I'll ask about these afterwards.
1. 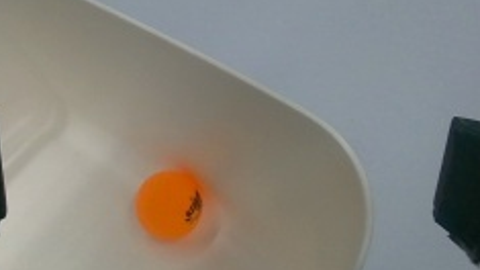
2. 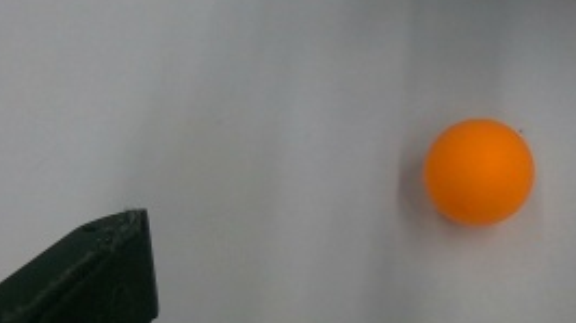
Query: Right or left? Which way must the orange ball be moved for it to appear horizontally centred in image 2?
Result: left
